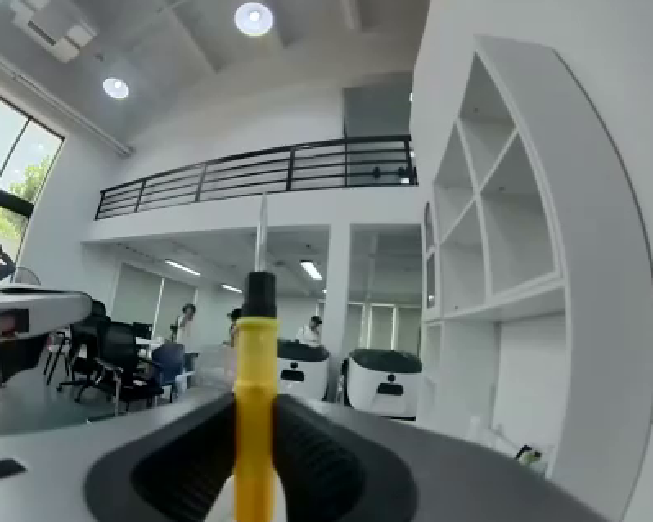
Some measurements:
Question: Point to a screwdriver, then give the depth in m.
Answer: (252, 393), 0.1 meters

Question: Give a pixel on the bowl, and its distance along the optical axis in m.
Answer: Not found.

